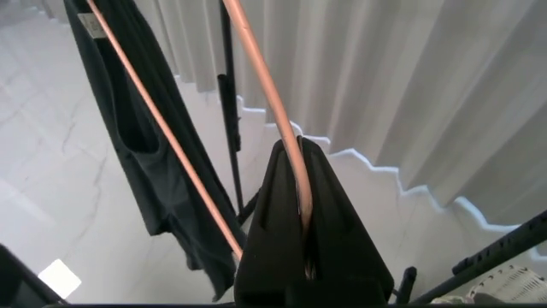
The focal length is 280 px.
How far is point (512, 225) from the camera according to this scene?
3.987 feet

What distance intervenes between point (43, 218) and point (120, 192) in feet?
1.078

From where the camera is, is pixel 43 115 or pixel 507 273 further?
pixel 43 115

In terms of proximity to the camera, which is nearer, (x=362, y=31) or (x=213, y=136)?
(x=362, y=31)

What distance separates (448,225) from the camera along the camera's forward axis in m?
1.257

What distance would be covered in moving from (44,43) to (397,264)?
9.510 ft

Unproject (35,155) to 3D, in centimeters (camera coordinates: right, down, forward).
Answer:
(-126.8, 0.9, 146.0)

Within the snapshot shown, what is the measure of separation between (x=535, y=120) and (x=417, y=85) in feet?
1.237

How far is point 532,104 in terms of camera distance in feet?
2.850

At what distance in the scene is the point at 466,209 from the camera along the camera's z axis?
1297mm

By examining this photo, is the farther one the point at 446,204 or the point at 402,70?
the point at 446,204

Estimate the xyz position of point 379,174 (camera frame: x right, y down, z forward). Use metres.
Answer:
(0.562, 0.111, 1.435)

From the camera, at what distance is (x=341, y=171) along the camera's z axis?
1448 millimetres

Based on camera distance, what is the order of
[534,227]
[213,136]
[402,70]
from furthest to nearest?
[213,136]
[402,70]
[534,227]

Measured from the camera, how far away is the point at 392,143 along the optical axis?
1310mm

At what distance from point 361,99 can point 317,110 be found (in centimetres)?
25.7

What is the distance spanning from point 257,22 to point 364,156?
87.9 centimetres

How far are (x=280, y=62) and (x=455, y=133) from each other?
2.774 feet

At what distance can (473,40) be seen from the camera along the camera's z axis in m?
0.875

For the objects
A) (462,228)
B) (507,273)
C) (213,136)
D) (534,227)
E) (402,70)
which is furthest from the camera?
(213,136)

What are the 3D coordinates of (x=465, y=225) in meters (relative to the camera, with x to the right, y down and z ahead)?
(0.895, 0.331, 1.255)

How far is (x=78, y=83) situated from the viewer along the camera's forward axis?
1869 mm

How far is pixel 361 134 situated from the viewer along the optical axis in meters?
1.408
